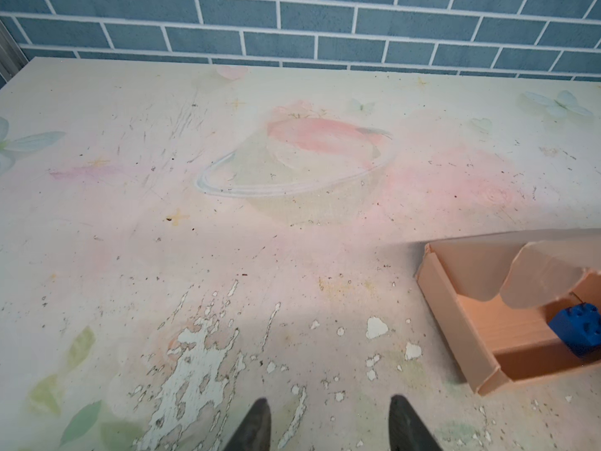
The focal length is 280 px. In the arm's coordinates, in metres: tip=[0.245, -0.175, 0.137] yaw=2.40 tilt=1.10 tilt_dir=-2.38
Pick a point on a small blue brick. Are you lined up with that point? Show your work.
Small blue brick: pixel (584, 330)
Spot straight below the gripper: (302, 440)
Gap right in the image ≈ 0.235 m
Gap up in the image ≈ 0.070 m
Image right, in the arm's axes = (cos(yaw), sin(yaw)) = (cos(2.40), sin(2.40)) = (-0.737, 0.675)
Image up, in the arm's axes = (-sin(yaw), cos(yaw)) = (-0.675, -0.737)
Move = gap right × image right + gap up × image up = 0.235 × (-0.737, 0.675) + 0.070 × (-0.675, -0.737) = (-0.220, 0.107) m
Goal = tip + move = (0.245, -0.175) + (-0.220, 0.107) = (0.025, -0.068) m
Length of the move = √((-0.220)² + 0.107²) = 0.245 m
Lined up (within 0.02 m)? 0.245 ≥ 0.02, so no
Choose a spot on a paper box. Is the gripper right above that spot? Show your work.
Paper box: pixel (450, 315)
Spot straight below the gripper: (302, 440)
Gap right in the image ≈ 0.116 m
Gap up in the image ≈ 0.078 m
Image right, in the arm's axes = (cos(yaw), sin(yaw)) = (cos(2.40), sin(2.40)) = (-0.737, 0.675)
Image up, in the arm's axes = (-sin(yaw), cos(yaw)) = (-0.675, -0.737)
Move = gap right × image right + gap up × image up = 0.116 × (-0.737, 0.675) + 0.078 × (-0.675, -0.737) = (-0.138, 0.021) m
Goal = tip + move = (0.245, -0.175) + (-0.138, 0.021) = (0.107, -0.154) m
Length of the move = √((-0.138)² + 0.021²) = 0.140 m
Lined up (within 0.02 m)? 0.140 ≥ 0.02, so no
